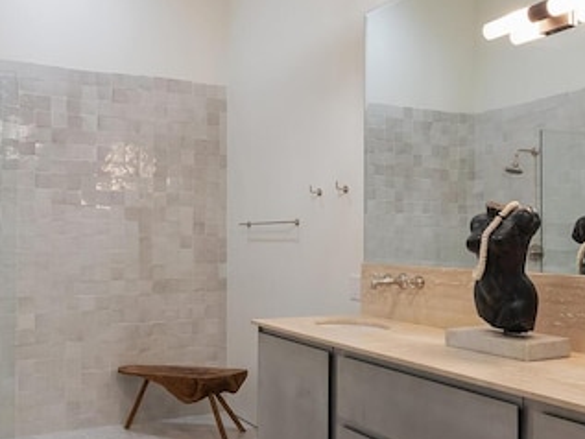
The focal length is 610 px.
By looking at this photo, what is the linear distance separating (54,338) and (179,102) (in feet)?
5.72

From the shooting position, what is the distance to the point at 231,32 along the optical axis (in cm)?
424

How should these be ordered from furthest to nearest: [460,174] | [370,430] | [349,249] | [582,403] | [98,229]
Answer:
[98,229], [349,249], [460,174], [370,430], [582,403]

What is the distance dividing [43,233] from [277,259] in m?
1.44

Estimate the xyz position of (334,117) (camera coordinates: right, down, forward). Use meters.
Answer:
(0.20, -0.52, 3.23)

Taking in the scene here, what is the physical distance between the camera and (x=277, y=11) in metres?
3.73

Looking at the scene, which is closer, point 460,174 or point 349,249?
point 460,174

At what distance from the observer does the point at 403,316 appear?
9.10ft

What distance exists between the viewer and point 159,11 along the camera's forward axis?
4.04 m

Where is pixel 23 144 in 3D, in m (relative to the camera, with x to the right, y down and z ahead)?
(-1.62, -0.45, 3.52)

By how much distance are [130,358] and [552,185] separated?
2724 mm

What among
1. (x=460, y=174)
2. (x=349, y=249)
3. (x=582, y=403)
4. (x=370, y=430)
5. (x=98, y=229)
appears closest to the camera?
(x=582, y=403)

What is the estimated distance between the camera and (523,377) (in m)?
1.68

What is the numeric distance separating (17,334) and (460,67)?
2.78 metres

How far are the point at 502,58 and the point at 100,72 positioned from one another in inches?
96.2

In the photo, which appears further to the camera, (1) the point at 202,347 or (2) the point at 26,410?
(1) the point at 202,347

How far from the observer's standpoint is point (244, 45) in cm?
408

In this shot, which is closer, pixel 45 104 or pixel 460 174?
pixel 460 174

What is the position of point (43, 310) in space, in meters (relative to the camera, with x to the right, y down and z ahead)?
(-1.53, 0.56, 3.59)

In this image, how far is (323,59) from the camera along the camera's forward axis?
10.9ft

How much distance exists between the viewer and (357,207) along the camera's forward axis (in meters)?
3.06

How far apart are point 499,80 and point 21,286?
279 cm

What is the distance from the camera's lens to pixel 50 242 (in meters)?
3.63
